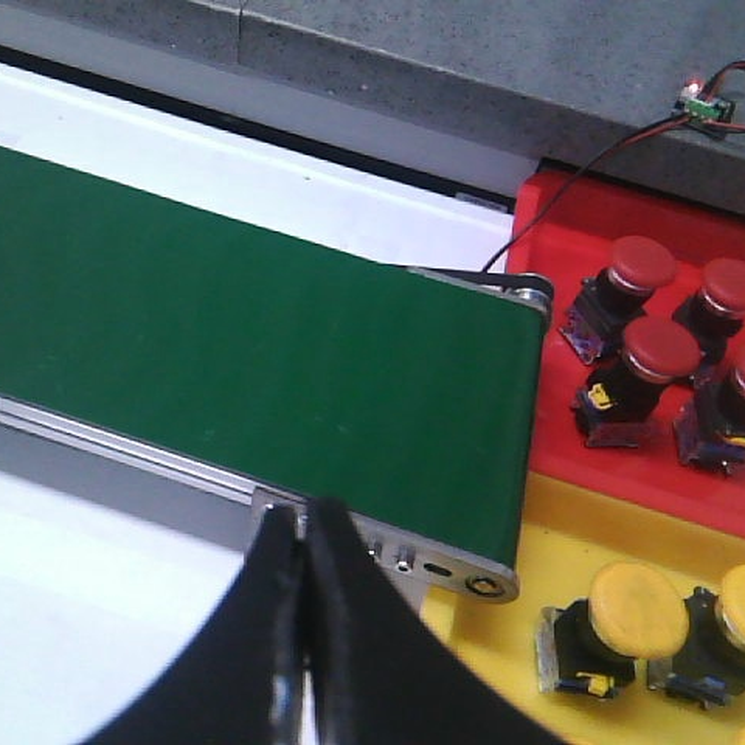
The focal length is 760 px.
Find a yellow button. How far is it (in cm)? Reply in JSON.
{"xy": [638, 616], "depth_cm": 29.1}
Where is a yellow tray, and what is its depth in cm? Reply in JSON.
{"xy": [576, 528], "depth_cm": 39.3}
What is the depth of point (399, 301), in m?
0.391
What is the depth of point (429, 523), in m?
0.314
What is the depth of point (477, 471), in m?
0.333
